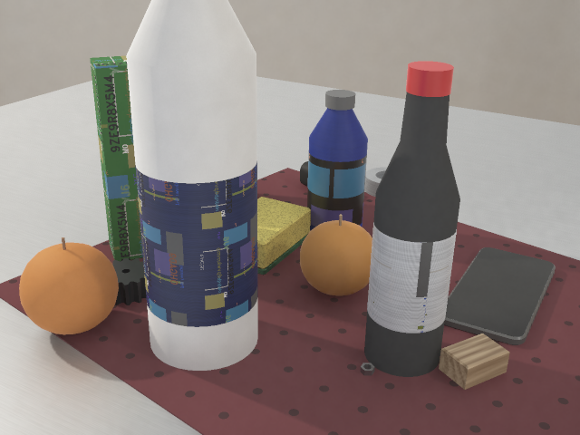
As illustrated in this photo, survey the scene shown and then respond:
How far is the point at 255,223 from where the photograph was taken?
518 mm

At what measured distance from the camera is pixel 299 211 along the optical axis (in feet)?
2.361

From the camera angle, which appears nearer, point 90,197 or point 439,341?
point 439,341

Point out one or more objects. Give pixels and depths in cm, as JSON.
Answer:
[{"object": "bottle", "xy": [414, 233], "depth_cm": 48.0}, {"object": "phone", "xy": [499, 295], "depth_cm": 62.5}]

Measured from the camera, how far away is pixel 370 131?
1.087 m

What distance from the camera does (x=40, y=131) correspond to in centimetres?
106.1

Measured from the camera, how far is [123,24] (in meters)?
2.858

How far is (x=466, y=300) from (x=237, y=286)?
22.1 cm

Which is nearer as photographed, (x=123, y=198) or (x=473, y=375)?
(x=473, y=375)

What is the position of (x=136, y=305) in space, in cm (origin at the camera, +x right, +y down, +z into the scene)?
(-13.6, 7.8, 61.6)

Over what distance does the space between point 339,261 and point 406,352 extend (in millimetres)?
110

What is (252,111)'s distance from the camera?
478 mm

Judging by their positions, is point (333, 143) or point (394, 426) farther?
point (333, 143)

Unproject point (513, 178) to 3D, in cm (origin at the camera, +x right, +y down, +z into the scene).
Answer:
(29.3, -5.1, 91.3)

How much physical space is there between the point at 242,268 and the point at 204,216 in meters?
0.057

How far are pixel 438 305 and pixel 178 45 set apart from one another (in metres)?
0.259

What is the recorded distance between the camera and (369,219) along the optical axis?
0.788 m

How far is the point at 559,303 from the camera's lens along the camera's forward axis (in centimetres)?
63.1
